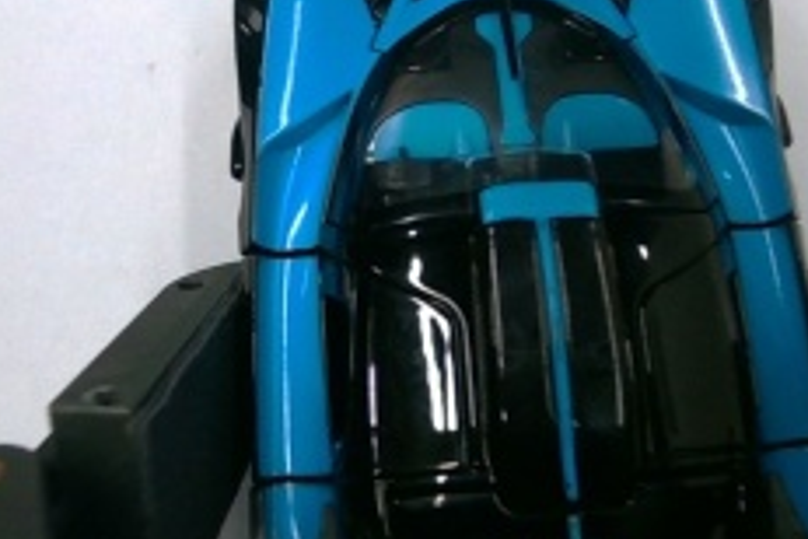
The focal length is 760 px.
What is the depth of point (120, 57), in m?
0.118
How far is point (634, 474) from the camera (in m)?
0.065
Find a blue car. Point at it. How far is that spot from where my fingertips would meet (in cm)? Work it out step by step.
Where the fingertips would meet: pixel (500, 299), depth ≈ 11.2 cm
Blue car: pixel (547, 505), depth ≈ 6.3 cm
Forward = object depth − fingertip depth = 6.3 − 11.2 = -4.9 cm
Right of the fingertips ≈ 0.0 cm
Down from the fingertips ≈ 1.4 cm
Total distance = √(forward² + right² + down²) = √((-4.9)² + 0.0² + 1.4²) = 5.1 cm
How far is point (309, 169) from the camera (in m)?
0.087
